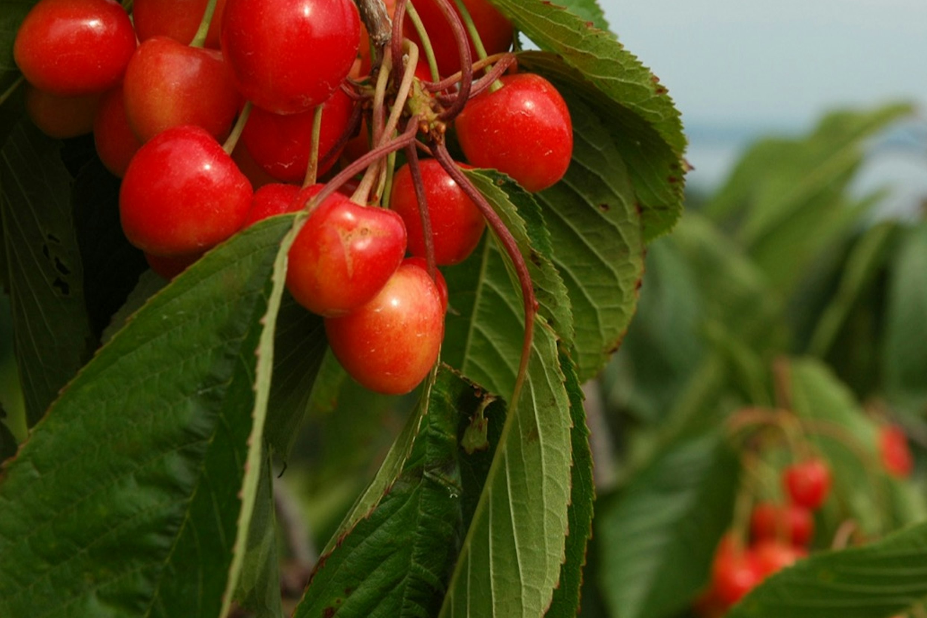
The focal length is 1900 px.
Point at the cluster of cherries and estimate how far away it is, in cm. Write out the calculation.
Pixel: (294, 138)
Endpoints: (18, 34), (539, 189)
Span in the image = sqrt((539 - 18)^2 + (189 - 34)^2) = 544 px
Physical span ≈ 8.3 cm
Depth = focal length * physical span / span in the image = 1900 * 8.3 / 544 = 29.0 cm
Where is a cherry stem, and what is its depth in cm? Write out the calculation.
Pixel: (507, 250)
Endpoints: (440, 141), (527, 376)
Span in the image = sqrt((527 - 440)^2 + (376 - 141)^2) = 251 px
Physical span ≈ 3.8 cm
Depth = focal length * physical span / span in the image = 1900 * 3.8 / 251 = 28.8 cm
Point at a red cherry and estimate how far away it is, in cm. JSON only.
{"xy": [288, 39], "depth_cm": 27.7}
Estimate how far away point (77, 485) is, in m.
0.27
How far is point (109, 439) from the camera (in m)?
0.27
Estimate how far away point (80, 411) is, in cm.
26.7
